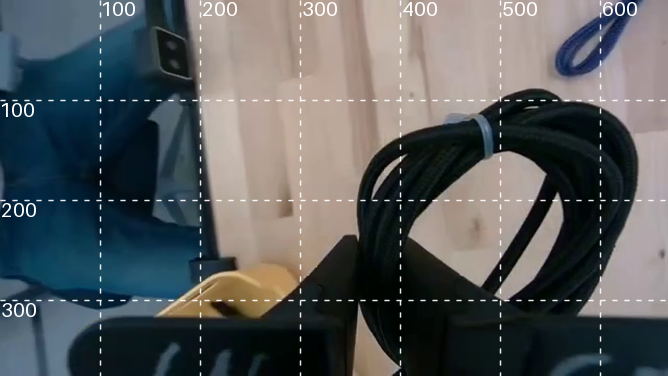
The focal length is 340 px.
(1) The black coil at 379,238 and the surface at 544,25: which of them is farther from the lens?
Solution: The surface at 544,25, by depth.
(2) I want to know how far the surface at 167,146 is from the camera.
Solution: It's about 125.0 centimetres away.
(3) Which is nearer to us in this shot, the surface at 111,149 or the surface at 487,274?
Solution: Pretty sure it's the surface at 487,274.
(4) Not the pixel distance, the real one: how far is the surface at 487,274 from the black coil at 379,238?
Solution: The distance is about 23.5 centimetres.
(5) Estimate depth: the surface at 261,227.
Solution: The depth is 34.6 centimetres.
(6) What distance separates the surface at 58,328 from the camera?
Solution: It's 147.5 centimetres away.
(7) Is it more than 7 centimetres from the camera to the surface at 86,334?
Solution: no
